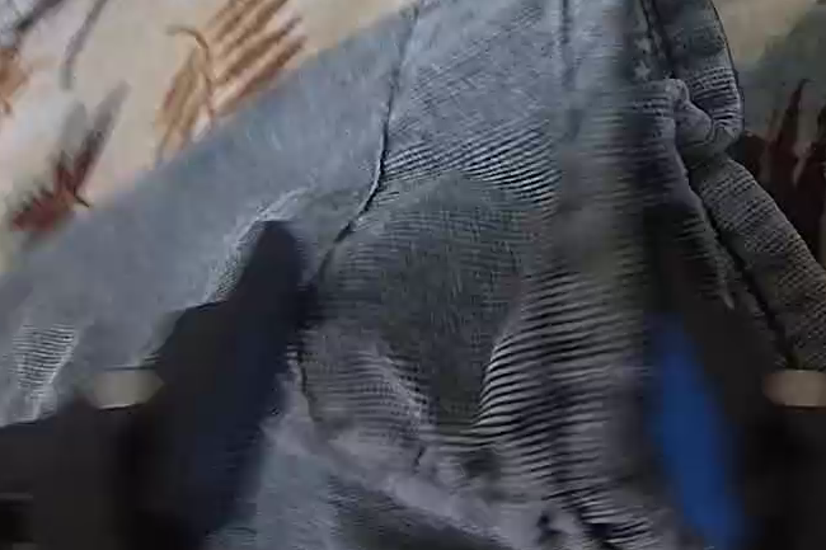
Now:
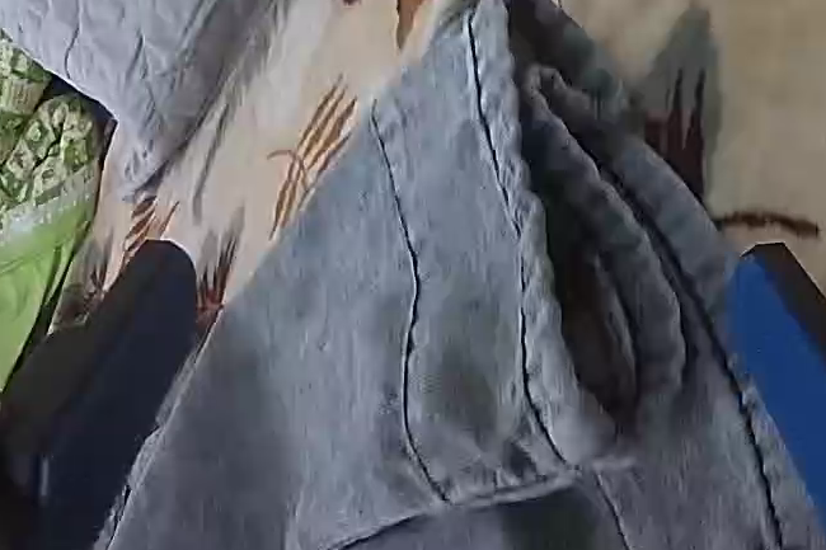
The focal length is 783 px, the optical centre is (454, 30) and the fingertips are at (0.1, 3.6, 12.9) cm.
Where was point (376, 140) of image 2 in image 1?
[403, 63]
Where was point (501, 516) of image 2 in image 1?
out of view
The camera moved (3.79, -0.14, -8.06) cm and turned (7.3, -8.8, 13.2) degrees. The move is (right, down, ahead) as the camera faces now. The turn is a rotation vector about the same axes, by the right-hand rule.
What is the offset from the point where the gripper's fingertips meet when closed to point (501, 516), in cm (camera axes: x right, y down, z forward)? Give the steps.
Same point in image 1: out of view, so can't triangulate
Depth by eye ≈ 18.6 cm
Right of the camera ≈ 1.3 cm
Down from the camera ≈ 13.4 cm
From the fingertips = (right, down, depth) - fingertips = (1.3, 13.4, 18.6) - (0.1, 3.6, 12.9) = (1.2, 9.8, 5.7) cm
Is that point where the fingertips would close? no
